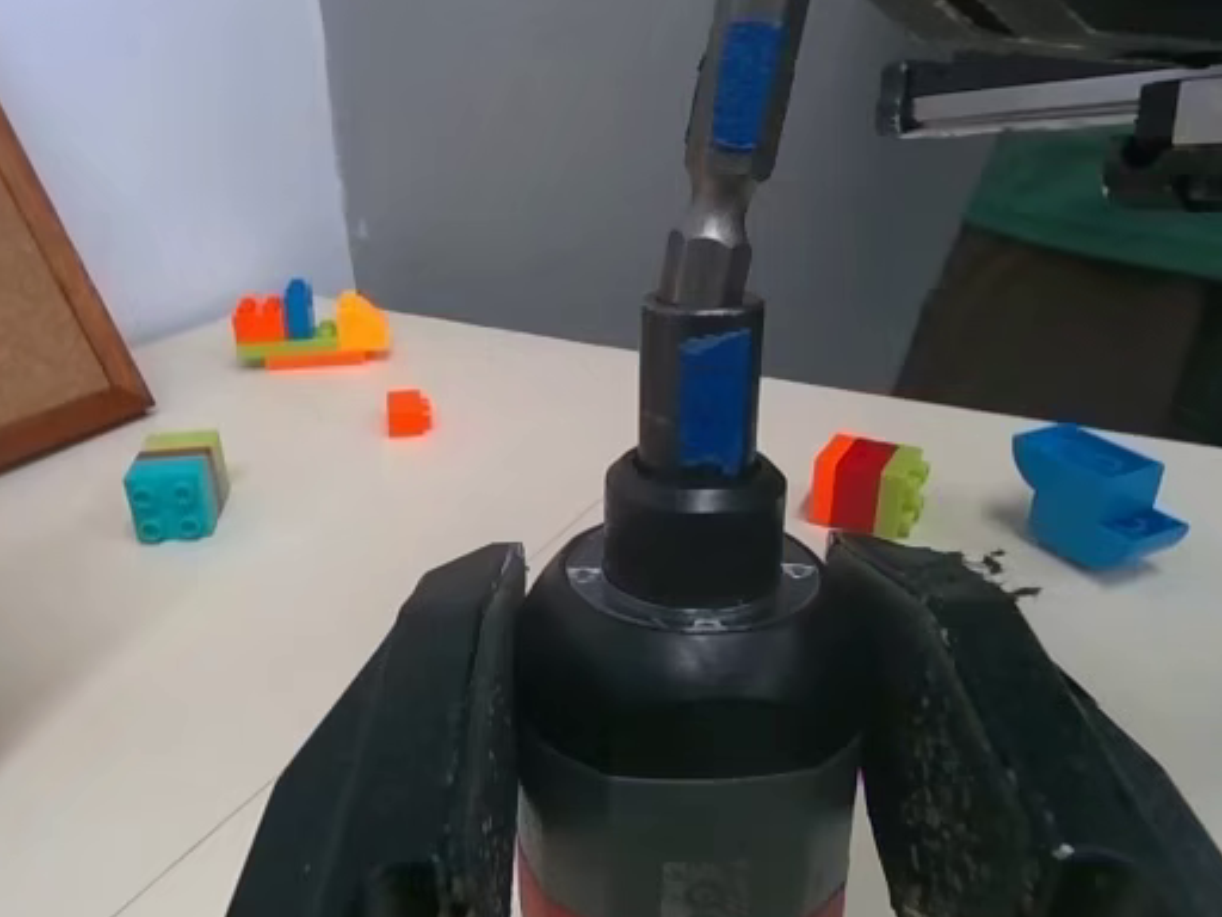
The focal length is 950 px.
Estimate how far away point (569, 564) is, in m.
0.09
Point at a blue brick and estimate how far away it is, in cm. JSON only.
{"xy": [173, 490], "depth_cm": 39.6}
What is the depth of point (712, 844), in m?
0.08
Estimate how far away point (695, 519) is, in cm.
7.9
